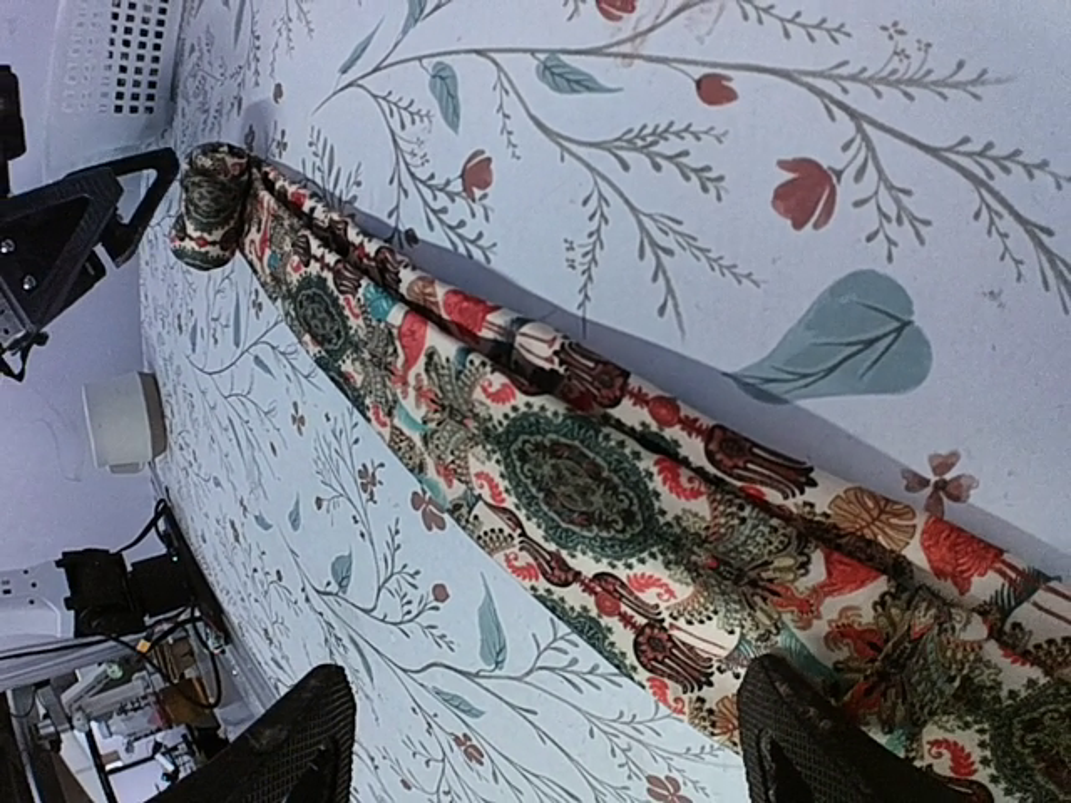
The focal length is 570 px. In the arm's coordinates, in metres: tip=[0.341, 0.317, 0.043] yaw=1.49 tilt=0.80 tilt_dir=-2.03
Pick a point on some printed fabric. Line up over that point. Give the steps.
Printed fabric: pixel (693, 551)
Going straight down, the gripper lands at: (623, 635)
Offset right in the image ≈ 0.016 m
Offset up in the image ≈ 0.024 m
Image right, in the arm's axes = (cos(yaw), sin(yaw)) = (cos(1.49), sin(1.49)) = (0.081, 0.997)
Image up, in the arm's axes = (-sin(yaw), cos(yaw)) = (-0.997, 0.081)
Move = offset right · image right + offset up · image up = 0.016 · (0.081, 0.997) + 0.024 · (-0.997, 0.081) = (-0.023, 0.018) m
New position = tip + move = (0.341, 0.317) + (-0.023, 0.018) = (0.318, 0.335) m
Distance to move = √((-0.023)² + 0.018²) = 0.029 m
Lined up before the move (within 0.02 m)? 0.029 ≥ 0.02, so no
